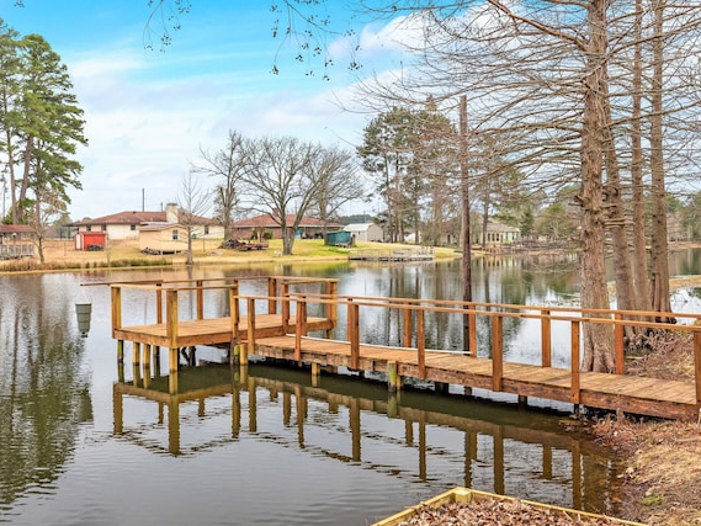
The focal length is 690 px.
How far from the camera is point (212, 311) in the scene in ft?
77.7

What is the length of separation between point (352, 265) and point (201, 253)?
1469 cm

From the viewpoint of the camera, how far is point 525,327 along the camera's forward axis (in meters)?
19.6

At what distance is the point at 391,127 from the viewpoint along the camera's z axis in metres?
13.4

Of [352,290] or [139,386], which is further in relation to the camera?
[352,290]

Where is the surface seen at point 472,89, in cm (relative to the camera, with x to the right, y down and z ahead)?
(181, -258, 1026)

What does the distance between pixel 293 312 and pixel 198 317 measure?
15.9ft

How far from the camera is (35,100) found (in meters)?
59.1

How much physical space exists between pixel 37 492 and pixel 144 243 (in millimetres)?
59256

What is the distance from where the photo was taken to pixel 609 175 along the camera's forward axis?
45.6 feet

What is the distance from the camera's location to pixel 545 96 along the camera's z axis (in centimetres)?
995

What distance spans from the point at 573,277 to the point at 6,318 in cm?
2870

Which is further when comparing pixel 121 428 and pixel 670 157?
pixel 670 157

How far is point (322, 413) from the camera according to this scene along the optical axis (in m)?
10.7

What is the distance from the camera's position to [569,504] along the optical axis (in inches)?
260

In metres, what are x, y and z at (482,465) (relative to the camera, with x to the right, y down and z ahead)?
(1.53, 2.34, 7.99)

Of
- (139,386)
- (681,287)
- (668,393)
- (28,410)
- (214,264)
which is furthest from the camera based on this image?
(214,264)

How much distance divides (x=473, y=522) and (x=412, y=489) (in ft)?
7.44

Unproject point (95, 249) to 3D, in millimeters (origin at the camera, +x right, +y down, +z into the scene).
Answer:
(-22555, -1198, 61527)

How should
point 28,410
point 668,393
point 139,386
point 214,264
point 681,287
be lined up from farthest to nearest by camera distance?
1. point 214,264
2. point 681,287
3. point 139,386
4. point 28,410
5. point 668,393

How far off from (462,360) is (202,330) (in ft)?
18.9

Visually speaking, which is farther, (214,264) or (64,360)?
(214,264)

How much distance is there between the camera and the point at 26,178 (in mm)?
62489
